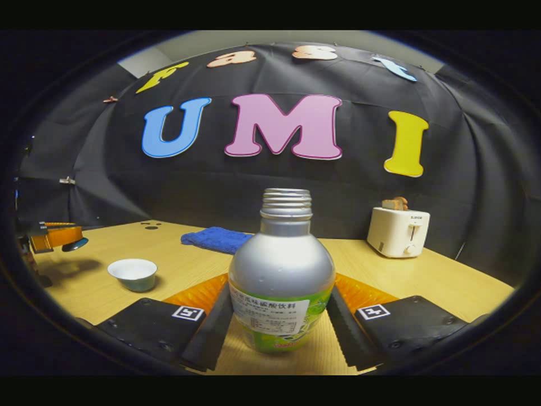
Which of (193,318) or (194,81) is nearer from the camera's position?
(193,318)

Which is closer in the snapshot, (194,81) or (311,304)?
(311,304)

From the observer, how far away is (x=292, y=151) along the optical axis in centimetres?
57.9

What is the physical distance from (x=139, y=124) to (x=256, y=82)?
0.555m

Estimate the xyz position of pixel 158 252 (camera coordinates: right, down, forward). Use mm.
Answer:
(-299, 144, 391)

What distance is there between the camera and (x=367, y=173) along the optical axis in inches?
22.31

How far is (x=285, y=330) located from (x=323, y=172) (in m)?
0.567

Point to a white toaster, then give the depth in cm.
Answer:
(398, 231), 40.5 cm

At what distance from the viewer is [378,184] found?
1.865 feet

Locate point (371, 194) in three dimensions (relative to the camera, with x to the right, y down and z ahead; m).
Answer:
(0.369, -0.036, 0.583)

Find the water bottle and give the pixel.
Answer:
[281, 277]

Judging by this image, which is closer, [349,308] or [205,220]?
[349,308]

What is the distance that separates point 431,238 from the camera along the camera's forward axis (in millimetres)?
566

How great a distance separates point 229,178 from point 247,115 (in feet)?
0.872

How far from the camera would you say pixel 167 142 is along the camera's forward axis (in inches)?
23.14

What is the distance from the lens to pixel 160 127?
1.884ft

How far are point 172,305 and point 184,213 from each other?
26.24 inches

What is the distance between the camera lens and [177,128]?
580 millimetres

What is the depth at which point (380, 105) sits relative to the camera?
498 millimetres
